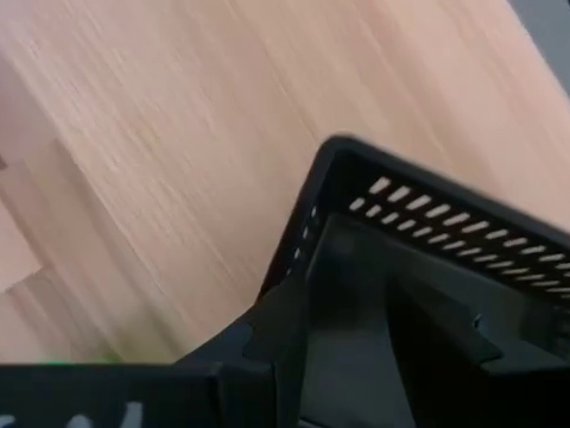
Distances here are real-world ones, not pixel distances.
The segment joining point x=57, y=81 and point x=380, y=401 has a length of 0.19m.
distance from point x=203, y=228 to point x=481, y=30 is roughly 0.15m
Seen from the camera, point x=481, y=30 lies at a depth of 0.17m.
